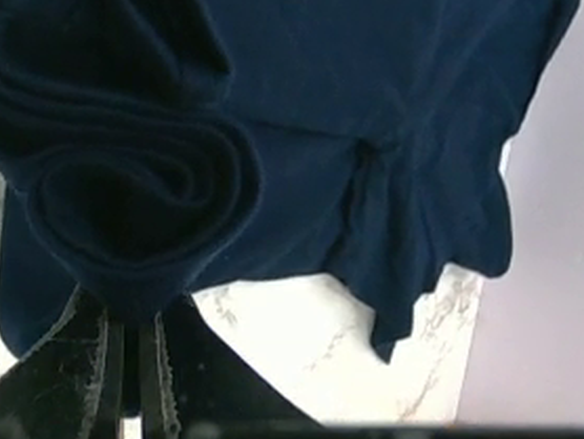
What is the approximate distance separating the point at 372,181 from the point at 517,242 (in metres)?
0.262

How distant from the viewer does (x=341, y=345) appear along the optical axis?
52.9cm

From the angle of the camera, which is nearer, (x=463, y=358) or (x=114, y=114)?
(x=114, y=114)

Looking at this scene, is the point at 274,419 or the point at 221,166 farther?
the point at 221,166

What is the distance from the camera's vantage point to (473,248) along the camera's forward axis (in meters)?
0.614

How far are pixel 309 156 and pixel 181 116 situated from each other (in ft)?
1.012

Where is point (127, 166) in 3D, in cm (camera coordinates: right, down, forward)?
(-2.3, -0.7, 11.1)

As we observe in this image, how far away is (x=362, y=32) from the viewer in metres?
0.421

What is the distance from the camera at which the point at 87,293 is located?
118 millimetres

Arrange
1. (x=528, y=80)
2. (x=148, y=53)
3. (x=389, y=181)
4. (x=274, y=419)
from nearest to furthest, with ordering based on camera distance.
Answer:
(x=274, y=419) < (x=148, y=53) < (x=389, y=181) < (x=528, y=80)

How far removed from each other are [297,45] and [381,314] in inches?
8.67

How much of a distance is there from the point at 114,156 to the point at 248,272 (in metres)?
0.287

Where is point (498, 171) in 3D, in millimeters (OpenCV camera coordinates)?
(148, -37, 632)

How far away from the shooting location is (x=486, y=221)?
0.617 metres

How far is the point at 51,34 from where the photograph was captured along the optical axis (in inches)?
3.93

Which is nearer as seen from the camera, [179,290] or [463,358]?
[179,290]

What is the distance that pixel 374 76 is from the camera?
1.461 feet

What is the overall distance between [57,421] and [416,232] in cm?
46.3

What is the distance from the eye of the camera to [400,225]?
0.511 m

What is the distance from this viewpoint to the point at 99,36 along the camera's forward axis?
0.101 m

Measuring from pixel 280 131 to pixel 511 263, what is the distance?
37.0 centimetres

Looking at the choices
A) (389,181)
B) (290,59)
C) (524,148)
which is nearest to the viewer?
(290,59)

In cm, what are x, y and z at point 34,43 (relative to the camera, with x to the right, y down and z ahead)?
(-3.2, -2.2, 10.0)
